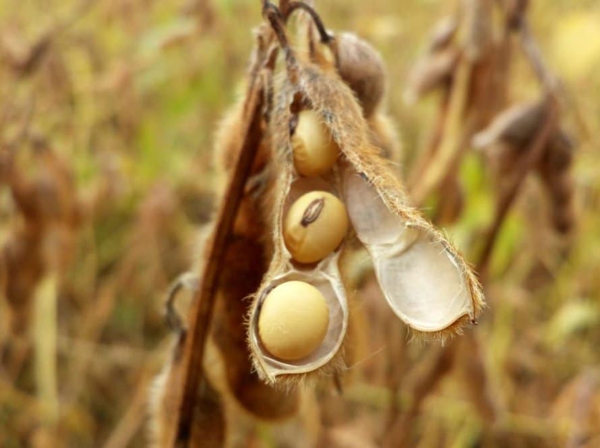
How far from pixel <301, 243> is the dried soybean pod near <244, 283>? About 22 mm
How far from the yellow soybean seed near <293, 320> is the pod husk near <294, 270>? About 10 mm
How far from pixel <313, 181> is the white pod lining near <407, 262>? About 15 mm
How far from pixel <302, 108> is pixel <238, 179>? About 11 mm
how about the yellow soybean seed near <293, 320>, is it farther than 200 mm from the camera No
is the camera less than 43 mm away from the white pod lining near <407, 262> No
the depth at the dried soybean pod near <244, 283>? About 124 mm
Tell me the distance from the viewpoint to pixel <313, 181>. About 111 mm
